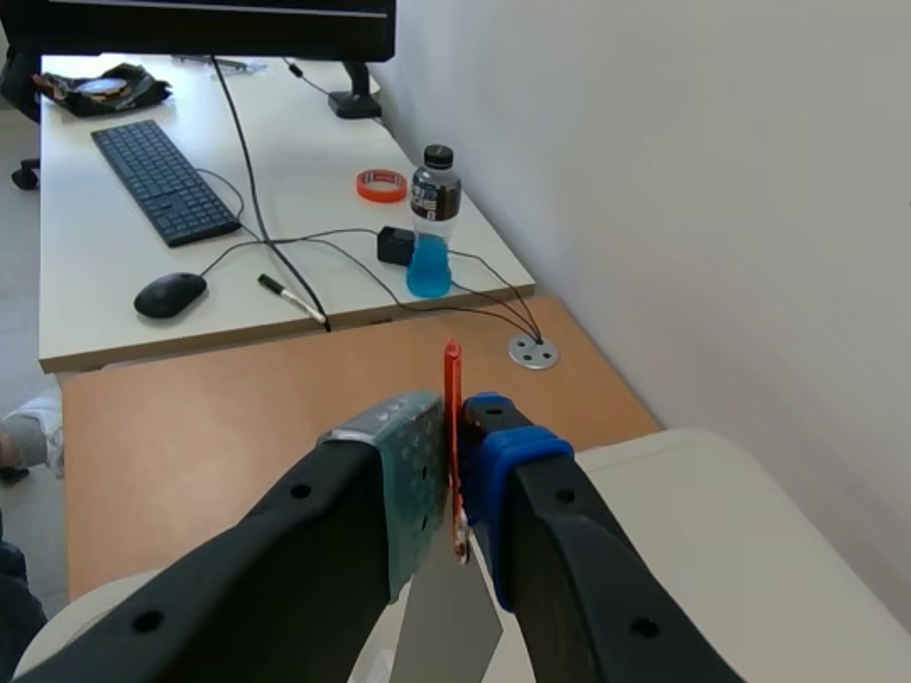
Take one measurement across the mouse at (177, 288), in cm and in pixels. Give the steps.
Actual span ≈ 9.4 cm
Endpoints: (142, 315), (197, 274)
Span in pixels = √((197 − 142)² + (315 − 274)²) = 69 px
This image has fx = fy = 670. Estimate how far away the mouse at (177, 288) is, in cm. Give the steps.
Distance from the camera = focal length × actual span / span in pixels = 670 × 9.4 / 69 = 91.3 cm
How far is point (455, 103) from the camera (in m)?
1.229
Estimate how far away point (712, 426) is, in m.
0.826
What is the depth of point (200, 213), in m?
1.044
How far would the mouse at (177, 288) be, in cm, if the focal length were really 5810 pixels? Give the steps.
Distance from the camera = focal length × actual span / span in pixels = 5810 × 9.4 / 69 = 791.5 cm
